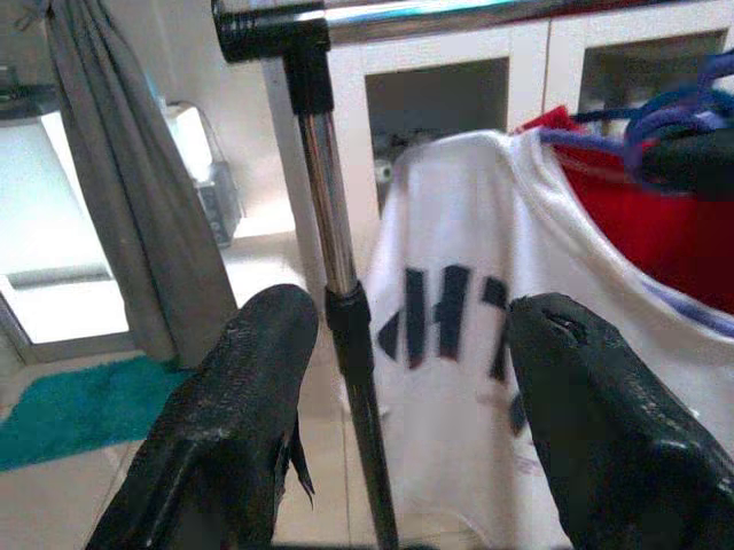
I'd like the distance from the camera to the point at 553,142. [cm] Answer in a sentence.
The camera's distance to the point at 553,142 comes out to 30.2 centimetres.
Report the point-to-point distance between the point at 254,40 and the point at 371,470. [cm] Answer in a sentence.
The Euclidean distance from the point at 254,40 to the point at 371,470 measures 34.2 centimetres.
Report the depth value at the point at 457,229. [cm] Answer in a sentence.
The range from the camera to the point at 457,229 is 36.2 centimetres.
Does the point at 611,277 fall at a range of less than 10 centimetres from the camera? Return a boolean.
false
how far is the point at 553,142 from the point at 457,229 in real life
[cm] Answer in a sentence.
Measured in 3D, the distance from the point at 457,229 to the point at 553,142 is 9.4 centimetres.
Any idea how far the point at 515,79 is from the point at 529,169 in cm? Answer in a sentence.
The real-world distance between the point at 515,79 and the point at 529,169 is approximately 56.2 centimetres.
